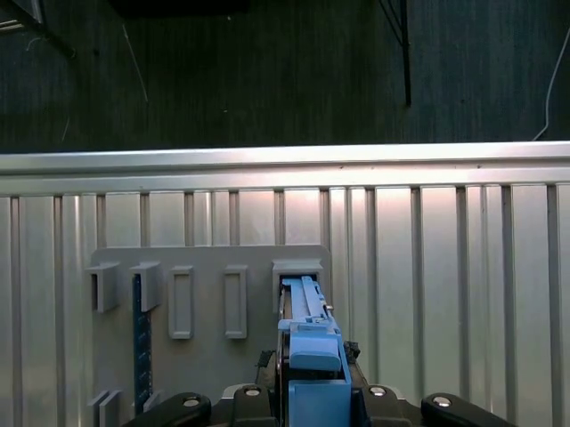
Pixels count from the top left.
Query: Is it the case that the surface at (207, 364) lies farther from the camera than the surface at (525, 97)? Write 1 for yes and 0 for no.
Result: 0
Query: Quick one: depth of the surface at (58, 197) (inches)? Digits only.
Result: 12.3
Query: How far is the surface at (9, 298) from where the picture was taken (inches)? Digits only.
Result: 12.1
